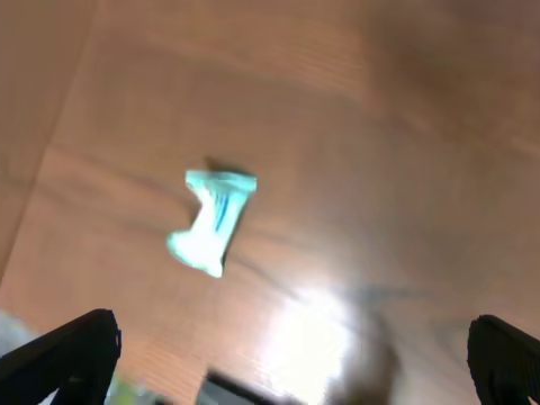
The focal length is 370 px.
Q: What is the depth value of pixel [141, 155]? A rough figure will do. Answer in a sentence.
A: Its depth is about 0.52 meters.
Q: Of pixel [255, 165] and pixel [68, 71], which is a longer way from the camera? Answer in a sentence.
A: It would be pixel [68, 71].
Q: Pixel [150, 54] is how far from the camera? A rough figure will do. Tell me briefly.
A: 0.52 meters.
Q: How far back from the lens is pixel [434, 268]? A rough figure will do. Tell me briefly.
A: About 0.42 meters.
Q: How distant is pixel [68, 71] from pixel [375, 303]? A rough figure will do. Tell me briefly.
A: Around 0.54 meters.
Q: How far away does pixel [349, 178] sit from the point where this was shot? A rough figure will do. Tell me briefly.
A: Roughly 0.45 meters.
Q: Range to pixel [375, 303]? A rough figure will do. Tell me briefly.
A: Around 0.43 meters.
